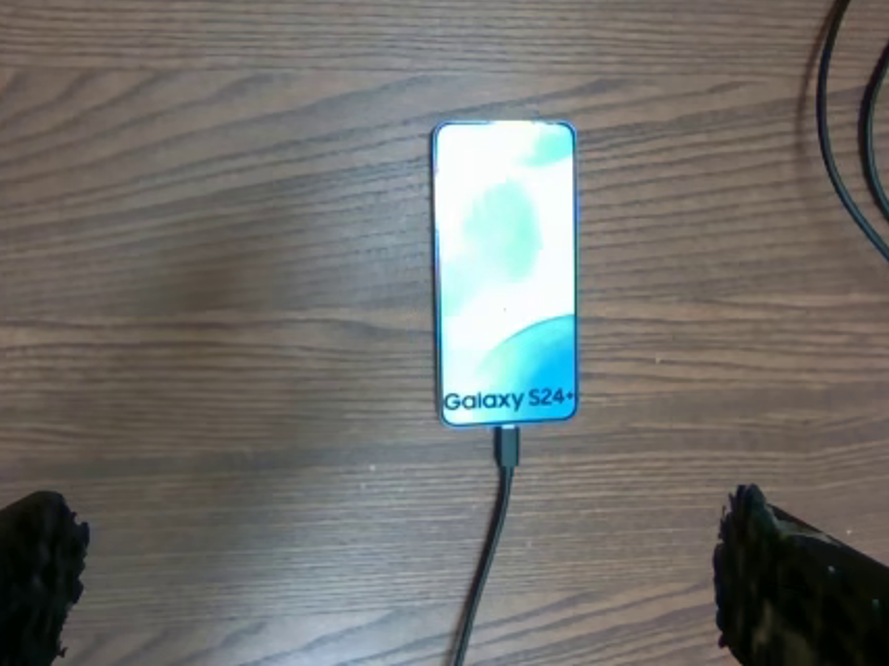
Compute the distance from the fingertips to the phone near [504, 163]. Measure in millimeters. 274 millimetres
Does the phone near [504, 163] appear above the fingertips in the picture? yes
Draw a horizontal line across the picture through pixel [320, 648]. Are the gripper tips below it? no
